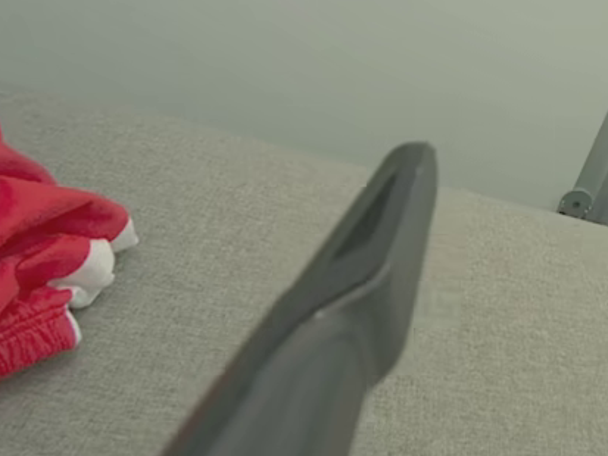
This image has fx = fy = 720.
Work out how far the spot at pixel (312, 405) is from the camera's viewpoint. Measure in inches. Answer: 3.0 inches
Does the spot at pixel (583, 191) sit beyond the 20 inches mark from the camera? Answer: yes
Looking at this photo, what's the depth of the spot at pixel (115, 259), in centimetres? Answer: 36.6 centimetres
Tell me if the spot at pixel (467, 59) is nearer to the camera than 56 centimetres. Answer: no
